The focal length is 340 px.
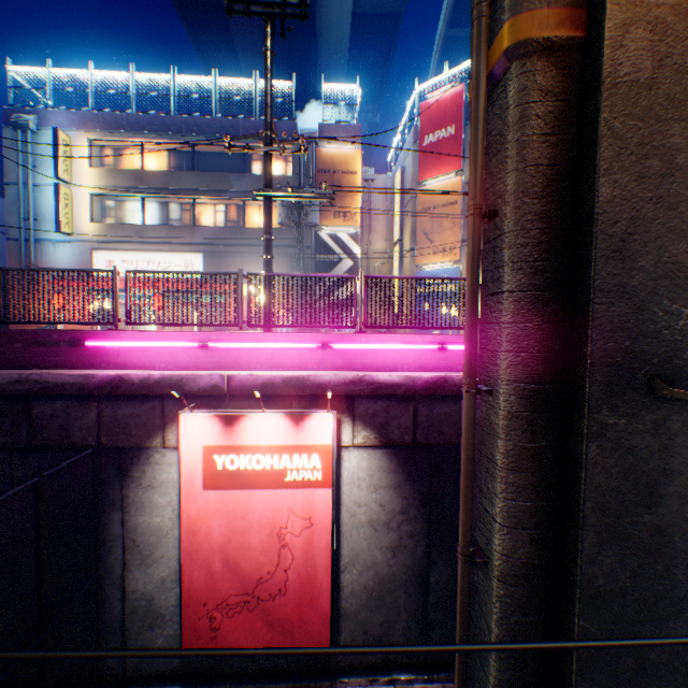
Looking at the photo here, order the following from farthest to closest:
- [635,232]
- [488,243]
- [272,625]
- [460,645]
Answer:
[272,625] → [488,243] → [635,232] → [460,645]

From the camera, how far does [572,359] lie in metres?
4.46

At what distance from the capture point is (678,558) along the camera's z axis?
4.36 metres

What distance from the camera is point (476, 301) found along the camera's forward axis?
4.95 metres

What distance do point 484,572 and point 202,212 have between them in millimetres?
21706

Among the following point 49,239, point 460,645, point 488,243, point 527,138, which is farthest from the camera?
point 49,239

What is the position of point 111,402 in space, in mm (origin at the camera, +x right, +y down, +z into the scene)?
(-4374, 1101, 6465)

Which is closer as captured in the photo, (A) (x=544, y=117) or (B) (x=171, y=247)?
(A) (x=544, y=117)

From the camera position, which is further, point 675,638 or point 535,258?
point 535,258

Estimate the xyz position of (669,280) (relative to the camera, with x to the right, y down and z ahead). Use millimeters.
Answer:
(3951, -777, 4180)

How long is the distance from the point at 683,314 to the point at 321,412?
5.16 metres

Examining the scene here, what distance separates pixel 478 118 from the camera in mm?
4824

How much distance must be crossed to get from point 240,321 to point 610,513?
264 inches

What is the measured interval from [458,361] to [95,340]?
23.9 feet

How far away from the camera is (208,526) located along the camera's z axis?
19.8 ft

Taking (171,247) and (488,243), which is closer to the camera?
(488,243)

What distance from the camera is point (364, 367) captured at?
7.08 metres

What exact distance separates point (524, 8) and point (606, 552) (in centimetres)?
690

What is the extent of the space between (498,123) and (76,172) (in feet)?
75.2

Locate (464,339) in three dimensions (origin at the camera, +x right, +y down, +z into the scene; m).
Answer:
(1.77, -0.07, 5.04)

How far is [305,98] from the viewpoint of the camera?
121 feet

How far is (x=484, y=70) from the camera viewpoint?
4.80 m

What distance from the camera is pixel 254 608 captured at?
617cm
